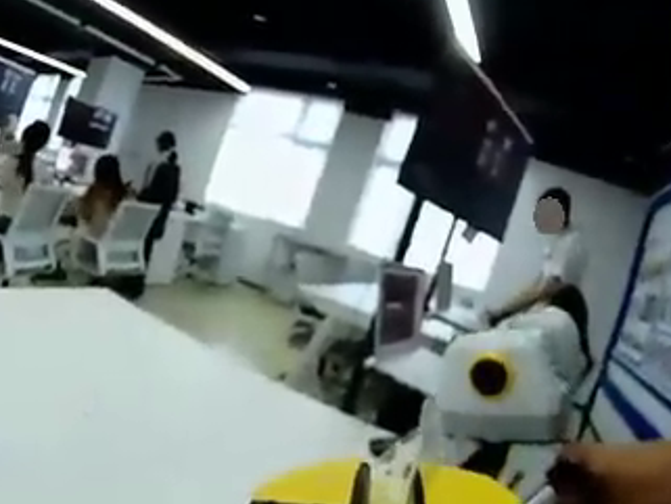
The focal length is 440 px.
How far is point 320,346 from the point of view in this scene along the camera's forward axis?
2414 millimetres

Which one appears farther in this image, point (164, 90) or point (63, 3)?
point (164, 90)

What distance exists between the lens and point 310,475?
3.59 inches

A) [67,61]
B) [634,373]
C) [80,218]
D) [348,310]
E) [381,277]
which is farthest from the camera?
[67,61]

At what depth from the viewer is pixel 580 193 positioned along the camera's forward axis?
4.031 metres

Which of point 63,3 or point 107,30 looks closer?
point 63,3

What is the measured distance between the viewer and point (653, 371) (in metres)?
2.313

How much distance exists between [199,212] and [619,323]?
437.8 cm

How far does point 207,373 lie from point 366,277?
11.933 feet

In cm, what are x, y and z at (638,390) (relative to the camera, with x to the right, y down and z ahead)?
(208.2, 97.9, 244.8)

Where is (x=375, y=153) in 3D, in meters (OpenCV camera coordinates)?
(0.427, -1.082, 4.796)

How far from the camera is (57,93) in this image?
5.256 meters

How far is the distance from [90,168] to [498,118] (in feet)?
11.773

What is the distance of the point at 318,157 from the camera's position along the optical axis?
16.267 feet

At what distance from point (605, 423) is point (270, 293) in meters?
3.571

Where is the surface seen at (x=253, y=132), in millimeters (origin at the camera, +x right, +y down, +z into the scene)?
(-1024, -1453, 5261)

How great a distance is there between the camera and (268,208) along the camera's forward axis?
5.039 metres

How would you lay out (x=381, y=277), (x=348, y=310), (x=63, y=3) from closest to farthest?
(x=381, y=277), (x=348, y=310), (x=63, y=3)

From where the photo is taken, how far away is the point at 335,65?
163.55 inches

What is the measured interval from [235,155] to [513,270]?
3.487 meters

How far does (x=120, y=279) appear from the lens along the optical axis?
3.229 metres

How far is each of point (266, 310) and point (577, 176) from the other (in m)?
3.498

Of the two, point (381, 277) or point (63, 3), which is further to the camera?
point (63, 3)
